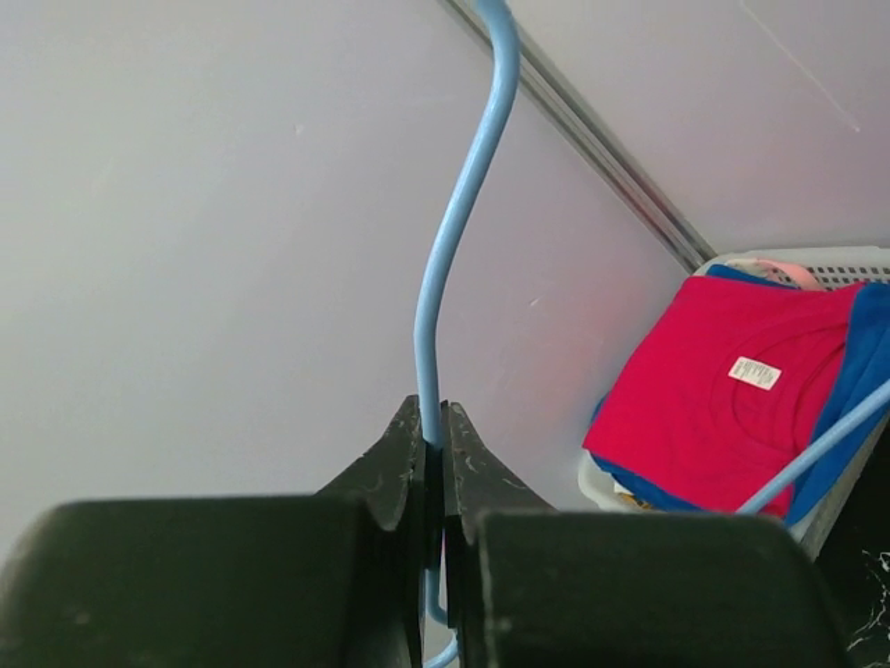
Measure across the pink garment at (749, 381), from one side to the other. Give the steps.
True size ≈ 19.7 cm
Edge pixels: (653, 330), (816, 417)
Size in pixels = √((816 − 653)² + (417 − 330)²) = 185 px
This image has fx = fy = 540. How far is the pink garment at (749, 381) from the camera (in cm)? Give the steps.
Depth = focal length × true size ÷ size in pixels = 540 × 19.7 ÷ 185 = 57.5 cm
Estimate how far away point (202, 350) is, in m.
0.47
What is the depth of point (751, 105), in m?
0.49
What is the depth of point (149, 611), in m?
0.03
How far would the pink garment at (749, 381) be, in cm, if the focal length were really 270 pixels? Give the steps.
Depth = focal length × true size ÷ size in pixels = 270 × 19.7 ÷ 185 = 28.8 cm
